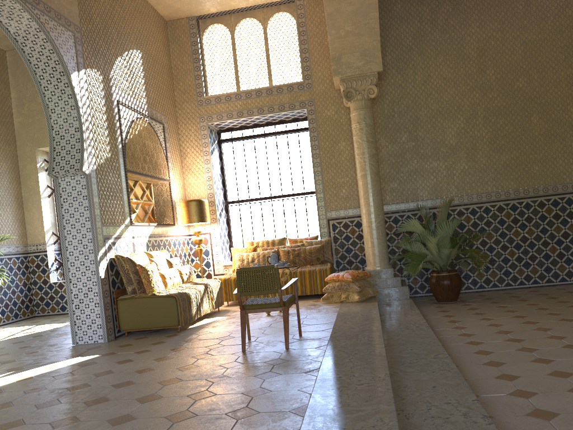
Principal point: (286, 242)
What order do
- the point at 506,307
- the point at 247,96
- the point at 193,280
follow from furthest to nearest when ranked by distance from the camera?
the point at 247,96 > the point at 193,280 > the point at 506,307

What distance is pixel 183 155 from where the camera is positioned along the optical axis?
1398cm

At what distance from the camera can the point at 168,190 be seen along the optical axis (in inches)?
506

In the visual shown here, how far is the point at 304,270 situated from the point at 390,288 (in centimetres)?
212

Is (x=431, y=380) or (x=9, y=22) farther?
(x=9, y=22)

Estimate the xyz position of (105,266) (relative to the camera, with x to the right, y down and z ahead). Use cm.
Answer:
(-341, 44, 934)

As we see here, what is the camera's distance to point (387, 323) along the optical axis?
902 cm

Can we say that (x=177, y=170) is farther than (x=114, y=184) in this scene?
Yes

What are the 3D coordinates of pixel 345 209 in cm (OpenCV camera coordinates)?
(159, -89, 1331)

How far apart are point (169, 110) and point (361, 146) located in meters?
5.31

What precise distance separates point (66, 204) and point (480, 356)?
7.48 metres

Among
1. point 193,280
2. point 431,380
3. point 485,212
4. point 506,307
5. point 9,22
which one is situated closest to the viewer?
point 431,380

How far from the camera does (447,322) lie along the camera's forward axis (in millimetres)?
9498

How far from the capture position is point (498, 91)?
12624 mm

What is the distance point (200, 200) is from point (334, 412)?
928cm

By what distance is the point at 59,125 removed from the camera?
9.09 metres

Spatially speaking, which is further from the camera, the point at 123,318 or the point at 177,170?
the point at 177,170

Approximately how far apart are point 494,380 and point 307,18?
10874mm

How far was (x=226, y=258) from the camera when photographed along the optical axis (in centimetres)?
1438

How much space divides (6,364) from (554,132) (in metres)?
13.0

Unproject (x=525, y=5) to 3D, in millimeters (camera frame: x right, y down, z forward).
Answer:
(6007, -5957, 12471)

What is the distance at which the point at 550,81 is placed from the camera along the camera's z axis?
40.8 ft

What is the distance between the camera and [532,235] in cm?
1259
